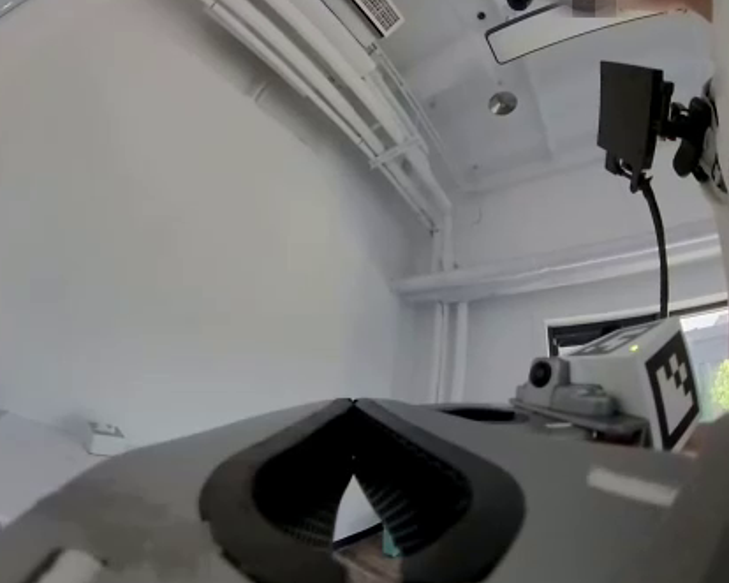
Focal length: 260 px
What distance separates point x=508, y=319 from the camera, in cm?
205.0

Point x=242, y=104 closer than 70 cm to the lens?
No

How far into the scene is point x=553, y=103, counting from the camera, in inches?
64.8

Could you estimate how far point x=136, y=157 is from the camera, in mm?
877

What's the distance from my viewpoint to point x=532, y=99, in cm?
168.3

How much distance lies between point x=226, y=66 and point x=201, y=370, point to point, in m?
1.829

